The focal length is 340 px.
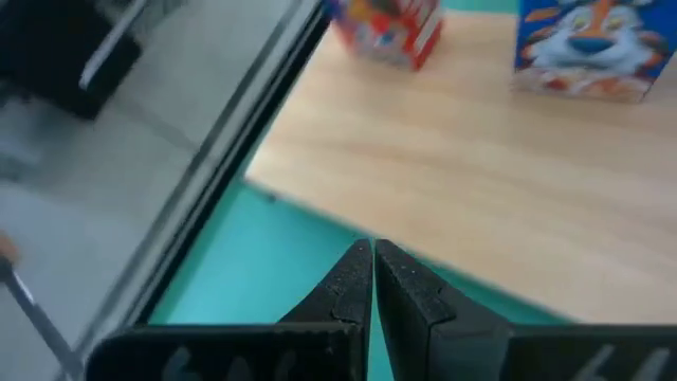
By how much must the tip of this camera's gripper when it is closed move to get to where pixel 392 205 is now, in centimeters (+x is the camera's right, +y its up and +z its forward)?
(2.6, 1.1, 13.0)

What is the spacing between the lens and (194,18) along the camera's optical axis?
214.9cm

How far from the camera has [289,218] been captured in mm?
316

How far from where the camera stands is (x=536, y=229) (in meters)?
0.201

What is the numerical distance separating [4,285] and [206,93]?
147.1 cm

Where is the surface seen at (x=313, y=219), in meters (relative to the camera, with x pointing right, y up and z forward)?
(-0.025, -0.023, 0.306)

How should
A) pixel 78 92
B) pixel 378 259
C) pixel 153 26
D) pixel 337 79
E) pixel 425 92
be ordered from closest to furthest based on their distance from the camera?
pixel 378 259 → pixel 425 92 → pixel 337 79 → pixel 78 92 → pixel 153 26

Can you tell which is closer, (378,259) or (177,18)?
(378,259)

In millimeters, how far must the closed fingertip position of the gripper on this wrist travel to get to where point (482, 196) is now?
137

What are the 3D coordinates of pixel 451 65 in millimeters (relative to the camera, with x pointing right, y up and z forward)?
(86, 101, 267)

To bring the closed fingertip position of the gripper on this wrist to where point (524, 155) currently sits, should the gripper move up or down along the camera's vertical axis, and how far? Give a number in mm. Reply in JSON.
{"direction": "up", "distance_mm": 44}

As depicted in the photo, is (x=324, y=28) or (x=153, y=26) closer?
(x=324, y=28)

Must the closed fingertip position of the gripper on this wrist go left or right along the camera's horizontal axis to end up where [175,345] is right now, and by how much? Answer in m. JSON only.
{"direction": "left", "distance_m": 0.027}

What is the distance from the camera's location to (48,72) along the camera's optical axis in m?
1.869

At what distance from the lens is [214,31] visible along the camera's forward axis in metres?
2.018

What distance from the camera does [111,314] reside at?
4.795 feet

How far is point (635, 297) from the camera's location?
0.564 feet

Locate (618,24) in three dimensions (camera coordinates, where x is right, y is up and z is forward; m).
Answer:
(0.138, 0.084, 0.169)

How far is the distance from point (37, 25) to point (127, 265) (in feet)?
4.531

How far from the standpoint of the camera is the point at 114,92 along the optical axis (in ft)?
7.068

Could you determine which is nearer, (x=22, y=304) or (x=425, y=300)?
(x=425, y=300)

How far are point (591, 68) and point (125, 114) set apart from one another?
7.687 feet

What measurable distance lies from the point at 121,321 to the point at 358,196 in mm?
267

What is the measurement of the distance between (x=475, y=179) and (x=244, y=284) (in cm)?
21.3

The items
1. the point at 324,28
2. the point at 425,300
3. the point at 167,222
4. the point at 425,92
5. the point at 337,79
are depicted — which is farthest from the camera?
the point at 167,222

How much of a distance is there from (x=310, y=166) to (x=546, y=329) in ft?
0.818

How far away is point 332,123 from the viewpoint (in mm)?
287
